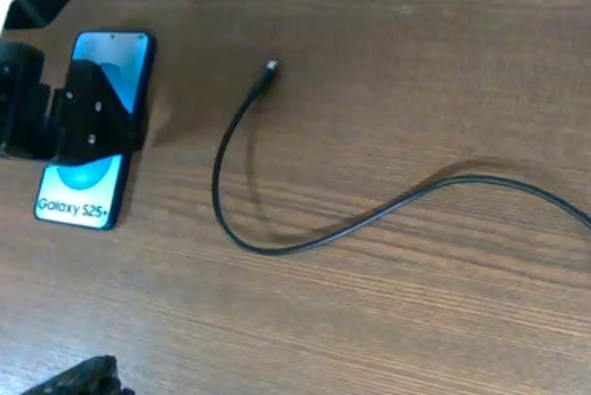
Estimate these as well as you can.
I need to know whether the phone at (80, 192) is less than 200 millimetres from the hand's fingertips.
no
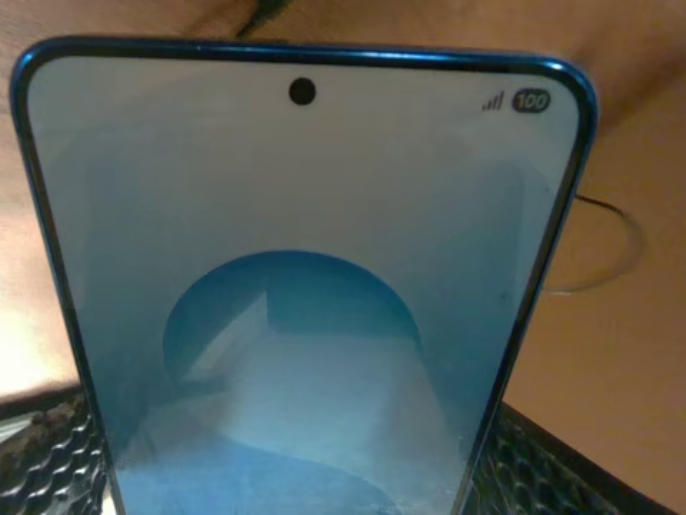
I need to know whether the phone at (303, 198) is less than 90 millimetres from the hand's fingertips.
yes
